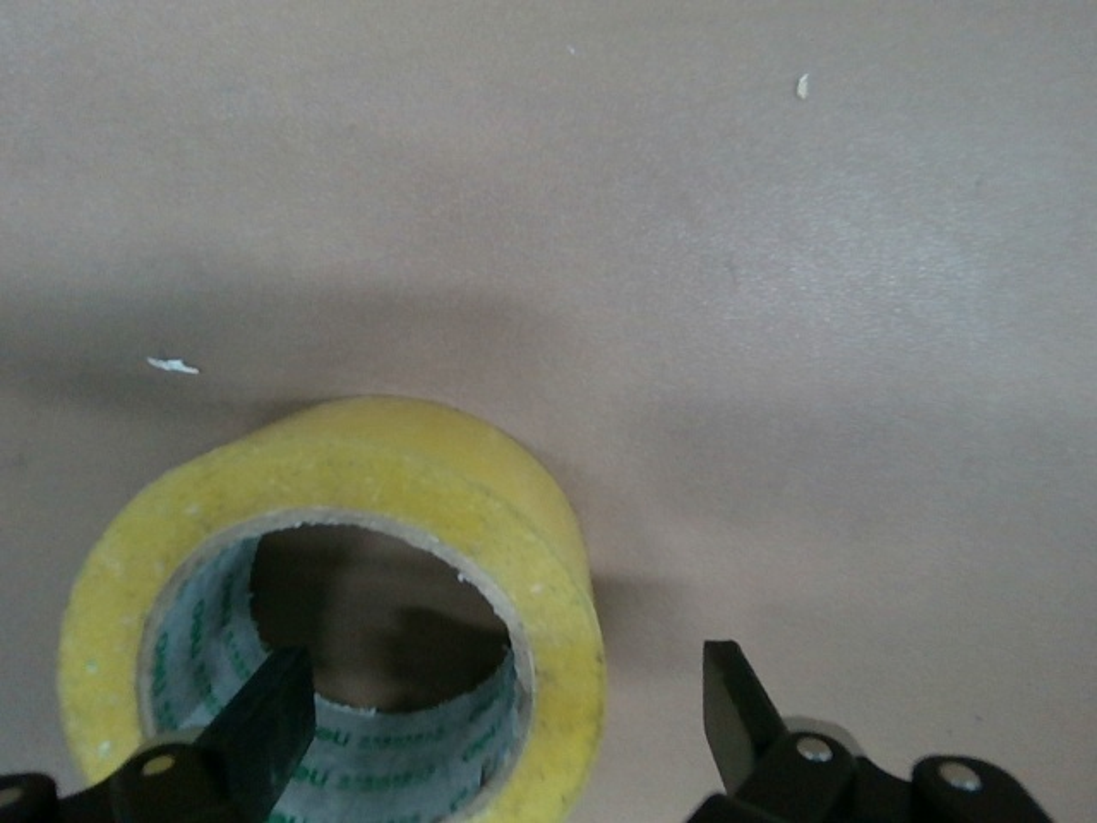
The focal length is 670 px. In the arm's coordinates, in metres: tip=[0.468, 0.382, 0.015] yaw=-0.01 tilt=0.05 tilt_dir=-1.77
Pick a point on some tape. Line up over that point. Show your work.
Tape: at (161, 642)
Spot straight below the gripper: (509, 655)
Gap right in the picture ≈ -0.067 m
Gap up in the picture ≈ 0.019 m
Picture right, in the arm's axes = (cos(yaw), sin(yaw)) = (cos(-0.01), sin(-0.01)) = (1.000, -0.010)
Picture up, in the arm's axes = (-sin(yaw), cos(yaw)) = (0.010, 1.000)
Move = gap right × picture right + gap up × picture up = -0.067 × (1.000, -0.010) + 0.019 × (0.010, 1.000) = (-0.067, 0.020) m
Goal = tip + move = (0.468, 0.382) + (-0.067, 0.020) = (0.401, 0.402) m
Distance to move = √((-0.067)² + 0.020²) = 0.070 m
Lined up before moving (within 0.02 m)? 0.070 ≥ 0.02, so no
